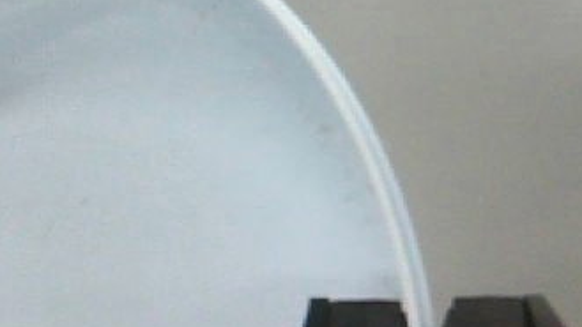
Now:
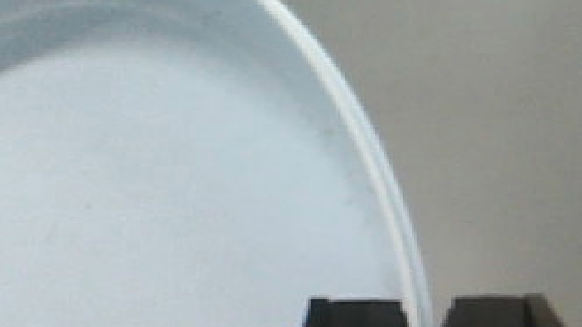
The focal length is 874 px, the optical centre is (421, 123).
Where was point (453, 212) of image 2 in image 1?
[452, 214]
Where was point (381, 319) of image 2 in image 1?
on the gripper
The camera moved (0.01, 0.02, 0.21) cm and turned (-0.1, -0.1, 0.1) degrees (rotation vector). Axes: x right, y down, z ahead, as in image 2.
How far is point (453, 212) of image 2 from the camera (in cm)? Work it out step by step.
Same point in image 1: (452, 214)
Lens distortion: small
Corrected for the turn = (452, 214) rotated by (0.1, 0.1, -0.1) degrees = (454, 212)
Parallax in x = 454 − 453 = 1 px, too small to triangulate
Estimated depth ≈ 150.3 cm
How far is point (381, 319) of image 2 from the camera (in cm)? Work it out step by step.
Same point in image 1: it moves with the camera, so can't triangulate
Estimated depth ≈ 10.6 cm
